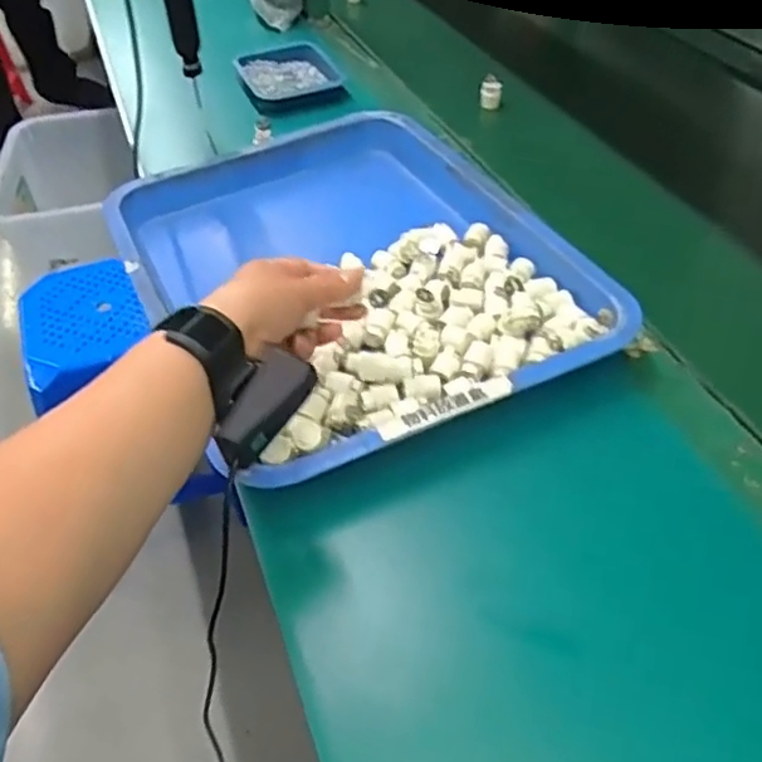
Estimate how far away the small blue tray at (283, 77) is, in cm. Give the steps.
Endpoints: (244, 91), (338, 71)
Physical span ≈ 12.9 cm
Apparent span = sqrt((338 - 244)^2 + (91 - 71)^2) = 96 px
Focal length ≈ 750 px
Depth = focal length * physical span / apparent span = 750 * 12.9 / 96 = 100.8 cm
